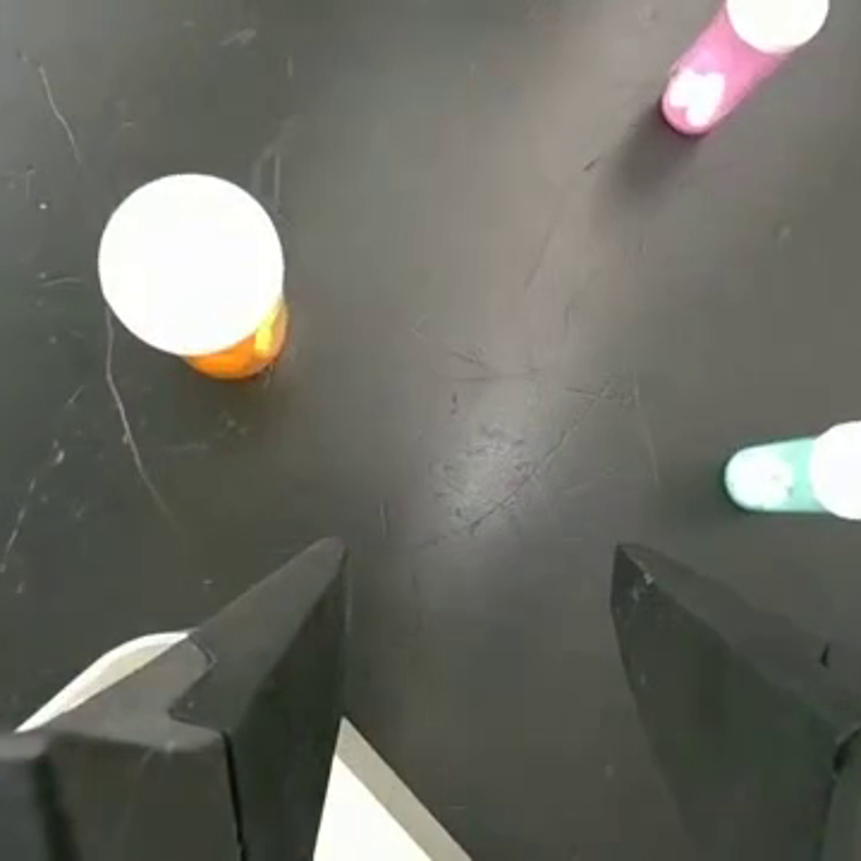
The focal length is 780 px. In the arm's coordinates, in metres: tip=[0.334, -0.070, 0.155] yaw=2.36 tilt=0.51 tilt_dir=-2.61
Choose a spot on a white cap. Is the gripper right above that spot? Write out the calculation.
White cap: pixel (192, 271)
Going straight down, the gripper lands at: (387, 559)
Error right in the picture ≈ -0.053 m
Error up in the picture ≈ 0.067 m
Picture right, in the arm's axes = (cos(yaw), sin(yaw)) = (cos(2.36), sin(2.36)) = (-0.710, 0.704)
Picture up, in the arm's axes = (-sin(yaw), cos(yaw)) = (-0.704, -0.710)
Move = error right × picture right + error up × picture up = -0.053 × (-0.710, 0.704) + 0.067 × (-0.704, -0.710) = (-0.010, -0.085) m
Goal = tip + move = (0.334, -0.070) + (-0.010, -0.085) = (0.324, -0.155) m
Length of the move = √((-0.010)² + (-0.085)²) = 0.086 m
Lined up (within 0.02 m)? 0.086 ≥ 0.02, so no
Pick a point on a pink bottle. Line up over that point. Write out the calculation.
Pink bottle: pixel (733, 58)
Going straight down, the gripper lands at: (387, 559)
Error right in the picture ≈ 0.097 m
Error up in the picture ≈ 0.147 m
Picture right, in the arm's axes = (cos(yaw), sin(yaw)) = (cos(2.36), sin(2.36)) = (-0.710, 0.704)
Picture up, in the arm's axes = (-sin(yaw), cos(yaw)) = (-0.704, -0.710)
Move = error right × picture right + error up × picture up = 0.097 × (-0.710, 0.704) + 0.147 × (-0.704, -0.710) = (-0.172, -0.036) m
Goal = tip + move = (0.334, -0.070) + (-0.172, -0.036) = (0.162, -0.106) m
Length of the move = √((-0.172)² + (-0.036)²) = 0.176 m
Already lined up (within 0.02 m)? 0.176 ≥ 0.02, so no
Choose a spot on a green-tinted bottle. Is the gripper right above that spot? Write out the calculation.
Green-tinted bottle: pixel (821, 469)
Going straight down, the gripper lands at: (387, 559)
Error right in the picture ≈ 0.110 m
Error up in the picture ≈ 0.024 m
Picture right, in the arm's axes = (cos(yaw), sin(yaw)) = (cos(2.36), sin(2.36)) = (-0.710, 0.704)
Picture up, in the arm's axes = (-sin(yaw), cos(yaw)) = (-0.704, -0.710)
Move = error right × picture right + error up × picture up = 0.110 × (-0.710, 0.704) + 0.024 × (-0.704, -0.710) = (-0.095, 0.060) m
Goal = tip + move = (0.334, -0.070) + (-0.095, 0.060) = (0.239, -0.010) m
Length of the move = √((-0.095)² + 0.060²) = 0.112 m
Lined up (within 0.02 m)? 0.112 ≥ 0.02, so no
